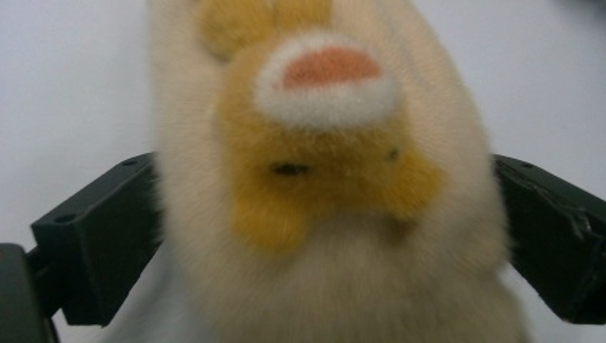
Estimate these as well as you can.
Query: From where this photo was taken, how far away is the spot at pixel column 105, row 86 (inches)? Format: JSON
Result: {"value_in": 4.3}
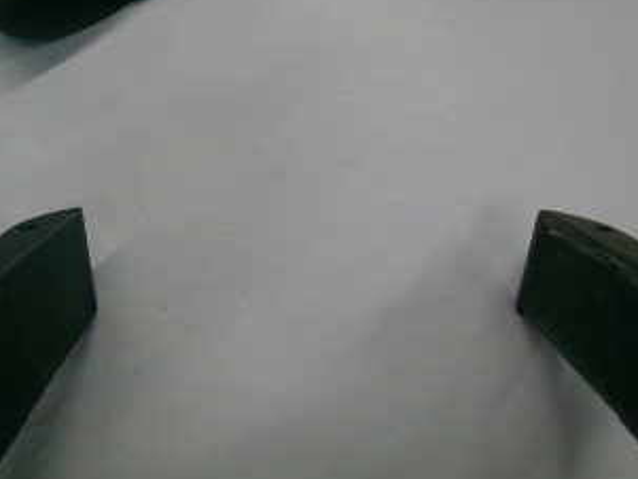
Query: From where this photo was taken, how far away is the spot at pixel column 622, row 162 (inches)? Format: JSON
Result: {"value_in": 4.7}
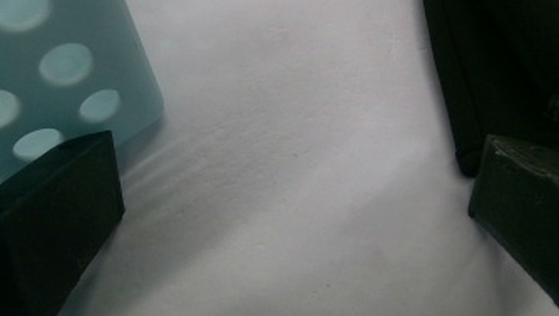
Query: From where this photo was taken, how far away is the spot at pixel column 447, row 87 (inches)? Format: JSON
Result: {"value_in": 4.1}
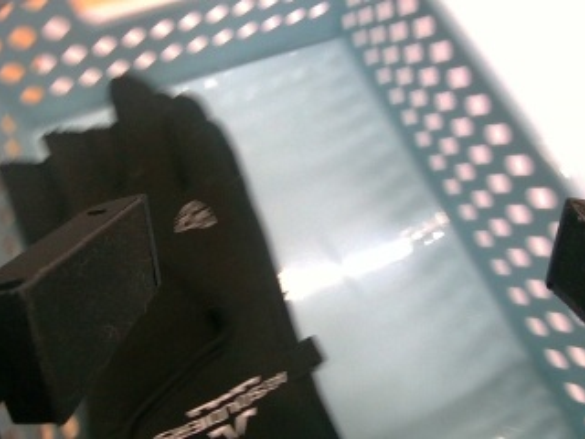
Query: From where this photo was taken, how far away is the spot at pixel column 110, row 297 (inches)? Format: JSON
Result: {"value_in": 2.8}
